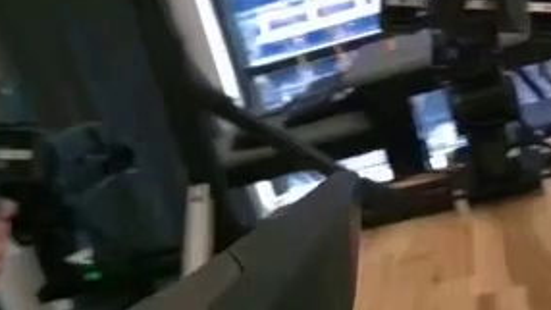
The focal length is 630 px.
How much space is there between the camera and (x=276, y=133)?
2.746ft

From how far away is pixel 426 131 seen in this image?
3.801 ft

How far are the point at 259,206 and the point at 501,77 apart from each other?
1.637 ft

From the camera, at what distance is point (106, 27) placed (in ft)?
11.789

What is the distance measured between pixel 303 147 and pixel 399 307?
29.9cm

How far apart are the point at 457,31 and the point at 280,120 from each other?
81.7 centimetres

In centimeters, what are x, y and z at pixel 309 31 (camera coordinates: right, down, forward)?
(22.1, -78.9, 401.6)

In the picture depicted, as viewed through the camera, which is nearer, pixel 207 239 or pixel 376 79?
pixel 207 239

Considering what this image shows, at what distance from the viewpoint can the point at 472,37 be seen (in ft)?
1.927

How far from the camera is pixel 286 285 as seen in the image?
0.070 metres

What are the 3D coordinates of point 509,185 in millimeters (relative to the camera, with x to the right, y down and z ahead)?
(287, 40, 739)

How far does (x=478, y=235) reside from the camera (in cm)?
67.4

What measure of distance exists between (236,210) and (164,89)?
0.611ft

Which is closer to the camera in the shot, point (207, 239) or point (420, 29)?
point (420, 29)

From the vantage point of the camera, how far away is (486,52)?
0.655 meters

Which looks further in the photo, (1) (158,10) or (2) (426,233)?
(1) (158,10)

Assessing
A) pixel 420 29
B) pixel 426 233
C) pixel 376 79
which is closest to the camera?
pixel 420 29

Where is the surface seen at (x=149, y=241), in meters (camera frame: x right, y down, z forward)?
(-0.179, 0.126, 1.021)

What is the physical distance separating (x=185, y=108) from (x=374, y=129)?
0.446 m

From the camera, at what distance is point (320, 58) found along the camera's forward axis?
4033mm

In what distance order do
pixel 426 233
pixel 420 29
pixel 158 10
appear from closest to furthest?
1. pixel 420 29
2. pixel 426 233
3. pixel 158 10

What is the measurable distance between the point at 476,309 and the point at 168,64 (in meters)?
0.491

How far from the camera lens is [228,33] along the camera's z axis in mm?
4179
